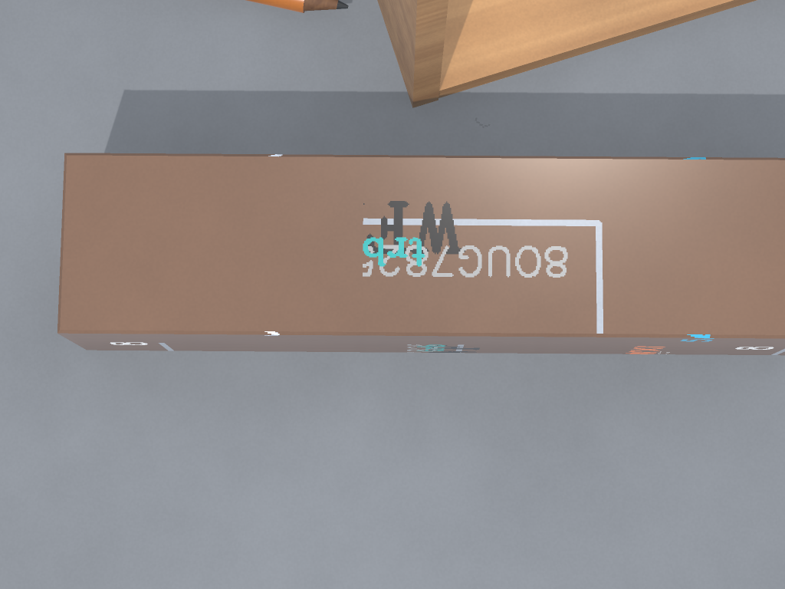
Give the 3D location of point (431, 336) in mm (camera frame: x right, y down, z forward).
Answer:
(10, 11, 390)

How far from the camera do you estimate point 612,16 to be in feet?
1.43

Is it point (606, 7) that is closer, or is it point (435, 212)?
point (435, 212)

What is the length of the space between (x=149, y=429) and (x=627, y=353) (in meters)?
0.13

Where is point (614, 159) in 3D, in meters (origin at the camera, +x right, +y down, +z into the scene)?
(0.057, -0.035, 0.396)

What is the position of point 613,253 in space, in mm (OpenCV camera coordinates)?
(56, -10, 392)

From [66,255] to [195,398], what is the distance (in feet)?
0.19

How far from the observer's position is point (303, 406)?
0.43 m

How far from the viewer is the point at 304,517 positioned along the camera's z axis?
0.42 m

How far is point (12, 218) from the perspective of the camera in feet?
1.42

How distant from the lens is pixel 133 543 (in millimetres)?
420

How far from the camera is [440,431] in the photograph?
425 millimetres

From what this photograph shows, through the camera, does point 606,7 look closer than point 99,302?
No

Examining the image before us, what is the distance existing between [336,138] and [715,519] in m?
0.15

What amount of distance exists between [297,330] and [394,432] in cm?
5.2

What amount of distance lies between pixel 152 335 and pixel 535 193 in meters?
0.10

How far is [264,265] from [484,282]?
5.6 cm

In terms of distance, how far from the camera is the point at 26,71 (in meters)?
0.44

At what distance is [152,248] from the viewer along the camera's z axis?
0.39 m

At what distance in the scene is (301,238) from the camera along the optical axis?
0.39m
